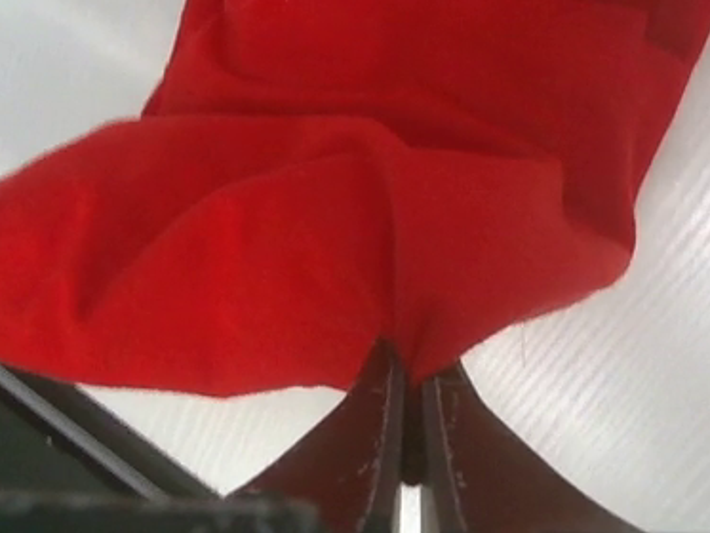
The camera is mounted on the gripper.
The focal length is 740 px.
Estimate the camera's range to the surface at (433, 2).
The camera is 26.4 cm from the surface at (433, 2).

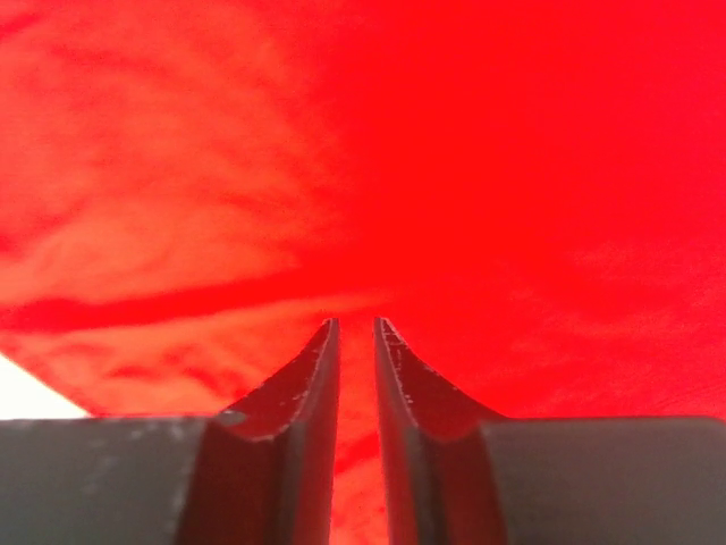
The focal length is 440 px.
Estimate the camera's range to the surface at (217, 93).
The camera is 21.6 cm from the surface at (217, 93).

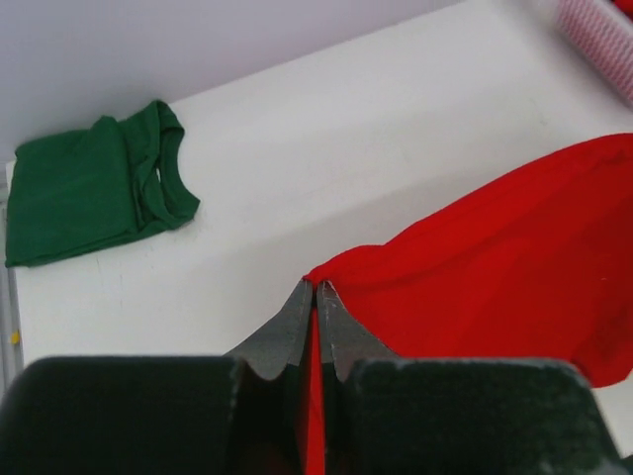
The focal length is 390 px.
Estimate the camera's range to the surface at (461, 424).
The camera is 3.0 cm from the surface at (461, 424).

